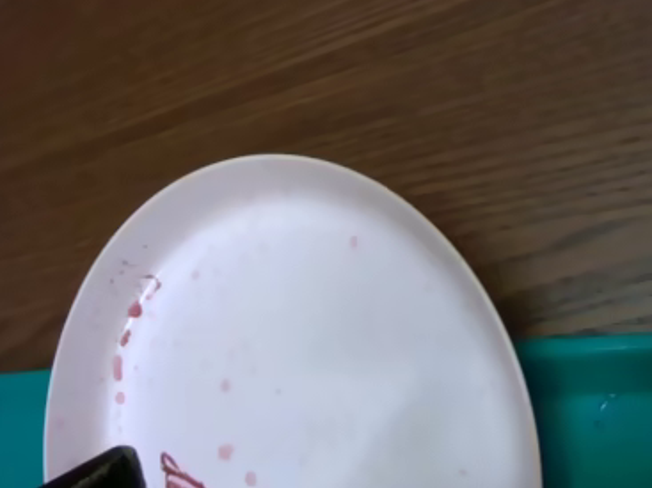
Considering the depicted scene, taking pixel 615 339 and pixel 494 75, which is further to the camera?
pixel 494 75

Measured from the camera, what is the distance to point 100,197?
312 mm

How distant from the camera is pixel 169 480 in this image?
22.2 cm

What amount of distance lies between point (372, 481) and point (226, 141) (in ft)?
0.539

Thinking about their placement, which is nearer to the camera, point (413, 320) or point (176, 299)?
point (413, 320)

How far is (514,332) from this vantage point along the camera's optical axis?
17.7 cm

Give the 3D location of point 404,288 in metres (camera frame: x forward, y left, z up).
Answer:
(0.168, -0.024, -0.013)

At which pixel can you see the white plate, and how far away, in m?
(308, 361), 0.196 m

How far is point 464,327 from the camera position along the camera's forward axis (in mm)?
152

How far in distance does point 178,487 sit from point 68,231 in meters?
0.158

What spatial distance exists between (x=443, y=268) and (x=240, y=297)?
83 millimetres

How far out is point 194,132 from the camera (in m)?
0.286

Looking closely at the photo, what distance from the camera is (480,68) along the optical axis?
208mm

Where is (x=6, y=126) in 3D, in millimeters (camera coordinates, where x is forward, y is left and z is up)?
(380, 189, 70)

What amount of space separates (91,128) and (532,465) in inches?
11.31

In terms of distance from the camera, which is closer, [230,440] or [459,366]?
[459,366]

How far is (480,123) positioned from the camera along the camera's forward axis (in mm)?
203

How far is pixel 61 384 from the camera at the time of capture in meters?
0.234
